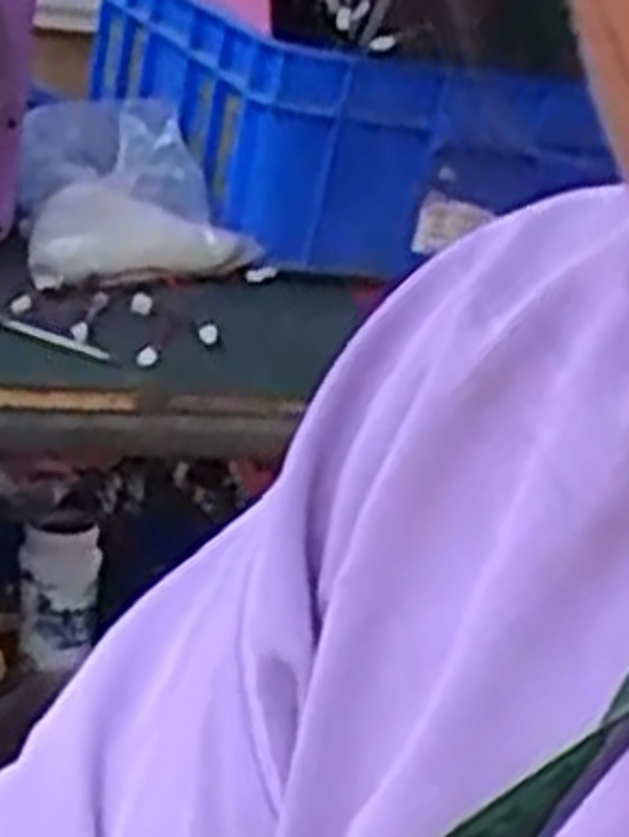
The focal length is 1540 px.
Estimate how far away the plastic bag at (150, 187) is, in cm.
138.2
